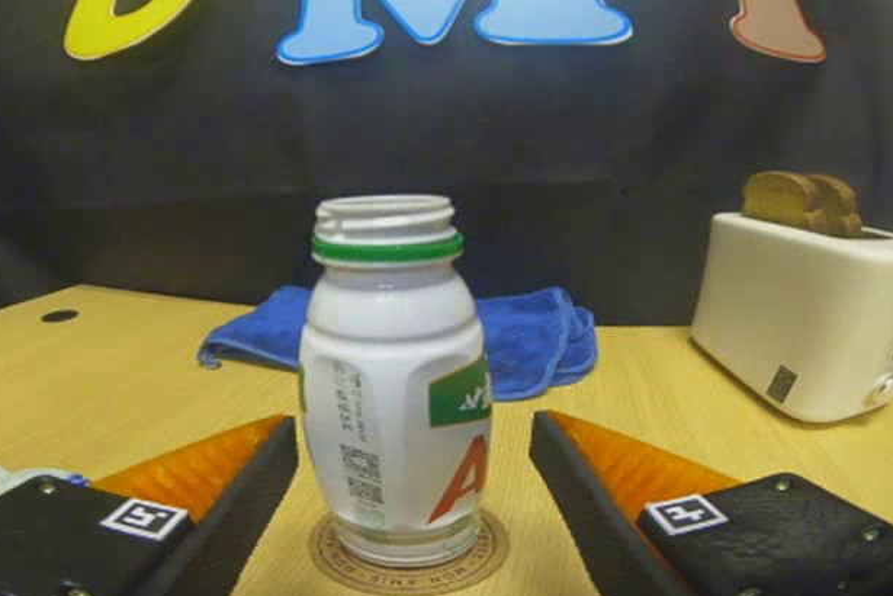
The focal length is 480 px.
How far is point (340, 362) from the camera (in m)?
0.13
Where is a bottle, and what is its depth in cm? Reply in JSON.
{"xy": [394, 383], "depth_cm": 12.5}
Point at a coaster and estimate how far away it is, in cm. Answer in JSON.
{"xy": [408, 564], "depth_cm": 16.2}
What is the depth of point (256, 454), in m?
0.12
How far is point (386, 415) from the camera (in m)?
0.13
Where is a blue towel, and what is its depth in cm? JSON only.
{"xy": [532, 339], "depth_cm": 37.6}
